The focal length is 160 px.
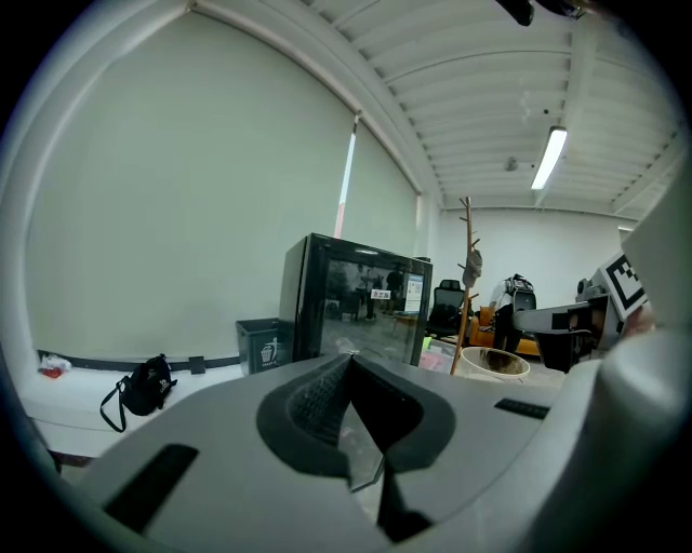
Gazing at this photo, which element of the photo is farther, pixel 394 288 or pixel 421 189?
pixel 421 189

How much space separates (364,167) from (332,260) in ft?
4.78

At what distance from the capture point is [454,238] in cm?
306.7

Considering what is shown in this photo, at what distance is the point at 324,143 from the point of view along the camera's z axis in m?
1.01

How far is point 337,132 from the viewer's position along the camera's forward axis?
1.08 m

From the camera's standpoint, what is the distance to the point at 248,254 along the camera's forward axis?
0.75m

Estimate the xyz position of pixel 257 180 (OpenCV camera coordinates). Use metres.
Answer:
(-0.479, -0.490, 0.727)

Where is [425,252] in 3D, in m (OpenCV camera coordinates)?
(1.223, -0.349, 2.468)

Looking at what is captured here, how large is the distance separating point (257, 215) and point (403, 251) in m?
1.90

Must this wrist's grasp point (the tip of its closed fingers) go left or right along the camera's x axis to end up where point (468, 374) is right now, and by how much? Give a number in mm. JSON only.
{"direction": "right", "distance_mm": 938}

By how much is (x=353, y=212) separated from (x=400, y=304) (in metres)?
1.09

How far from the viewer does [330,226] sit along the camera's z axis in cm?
115.4

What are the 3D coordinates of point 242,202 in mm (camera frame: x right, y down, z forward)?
(-527, -355, 691)

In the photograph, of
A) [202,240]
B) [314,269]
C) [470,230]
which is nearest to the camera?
[314,269]

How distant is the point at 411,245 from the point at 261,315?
7.375 feet

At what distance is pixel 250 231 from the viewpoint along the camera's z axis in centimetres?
74.5

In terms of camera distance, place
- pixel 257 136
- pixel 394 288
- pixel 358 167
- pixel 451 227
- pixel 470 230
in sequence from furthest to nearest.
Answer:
pixel 451 227 → pixel 358 167 → pixel 470 230 → pixel 257 136 → pixel 394 288

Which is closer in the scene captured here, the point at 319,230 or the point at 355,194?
the point at 319,230

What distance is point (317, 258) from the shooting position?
30.5 cm

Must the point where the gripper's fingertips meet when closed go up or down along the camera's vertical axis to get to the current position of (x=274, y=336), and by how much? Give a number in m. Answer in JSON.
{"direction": "down", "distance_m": 0.250}

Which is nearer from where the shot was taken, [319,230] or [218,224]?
[218,224]

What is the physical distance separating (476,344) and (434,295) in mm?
1055

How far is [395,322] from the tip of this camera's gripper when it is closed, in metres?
0.33

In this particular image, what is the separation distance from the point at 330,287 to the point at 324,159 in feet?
3.69

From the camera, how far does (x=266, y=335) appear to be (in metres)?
0.69

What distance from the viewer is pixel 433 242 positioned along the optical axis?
2.68 m

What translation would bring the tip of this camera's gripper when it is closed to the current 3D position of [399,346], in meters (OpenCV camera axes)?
(0.133, 0.149, 0.314)
